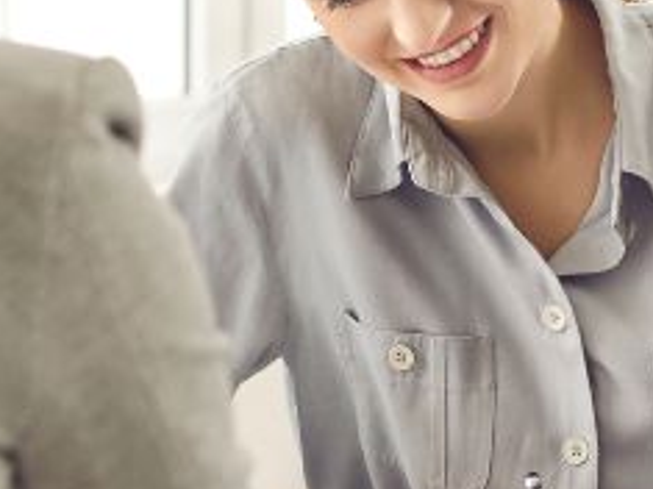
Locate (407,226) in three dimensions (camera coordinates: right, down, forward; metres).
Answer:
(0.06, -0.01, 1.96)

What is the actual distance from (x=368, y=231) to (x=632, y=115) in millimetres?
210

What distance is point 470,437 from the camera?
1936mm

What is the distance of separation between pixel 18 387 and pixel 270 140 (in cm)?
111

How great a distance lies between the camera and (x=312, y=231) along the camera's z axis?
6.49 feet

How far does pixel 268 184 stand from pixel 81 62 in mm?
1087

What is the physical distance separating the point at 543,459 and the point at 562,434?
25 mm

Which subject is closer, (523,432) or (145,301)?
(145,301)

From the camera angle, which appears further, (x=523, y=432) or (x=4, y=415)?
(x=523, y=432)

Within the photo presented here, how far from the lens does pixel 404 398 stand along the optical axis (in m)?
1.95

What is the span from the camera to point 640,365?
1918 mm

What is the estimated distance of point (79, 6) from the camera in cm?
337

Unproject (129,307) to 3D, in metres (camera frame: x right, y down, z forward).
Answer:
(-0.07, 0.02, 0.89)

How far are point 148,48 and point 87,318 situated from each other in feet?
8.61

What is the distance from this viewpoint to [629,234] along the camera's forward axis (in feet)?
6.38

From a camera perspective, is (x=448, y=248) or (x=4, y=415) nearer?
(x=4, y=415)

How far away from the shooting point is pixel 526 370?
193 cm

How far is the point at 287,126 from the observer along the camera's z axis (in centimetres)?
198

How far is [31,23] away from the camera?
328 centimetres

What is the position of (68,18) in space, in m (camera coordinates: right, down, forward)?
(-0.32, -0.28, 3.35)

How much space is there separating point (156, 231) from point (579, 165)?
110cm
